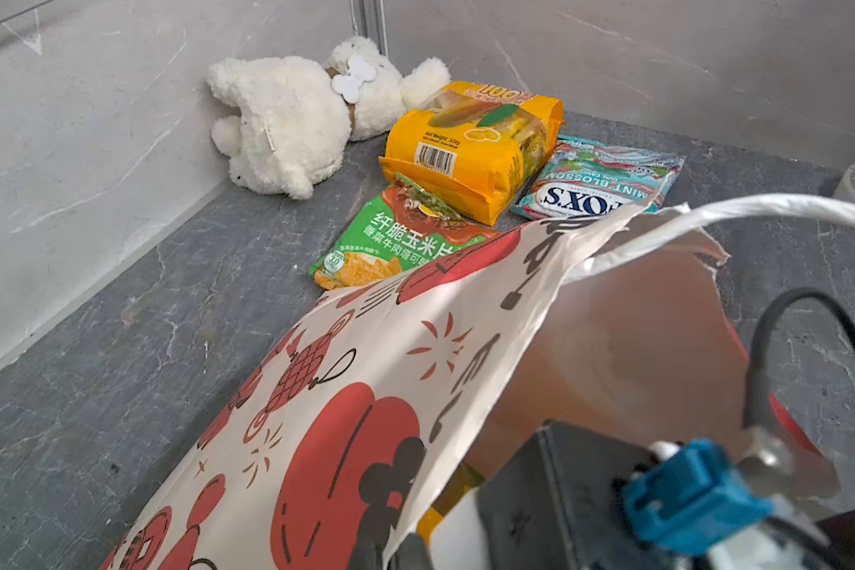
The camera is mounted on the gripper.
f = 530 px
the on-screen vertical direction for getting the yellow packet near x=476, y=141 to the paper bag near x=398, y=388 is down
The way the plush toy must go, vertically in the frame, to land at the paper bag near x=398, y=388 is down.
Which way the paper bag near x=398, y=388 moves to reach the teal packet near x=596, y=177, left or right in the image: right.
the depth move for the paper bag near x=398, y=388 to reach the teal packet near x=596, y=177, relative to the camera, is farther
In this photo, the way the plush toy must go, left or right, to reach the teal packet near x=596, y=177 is right.
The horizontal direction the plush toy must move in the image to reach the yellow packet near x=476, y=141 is right.
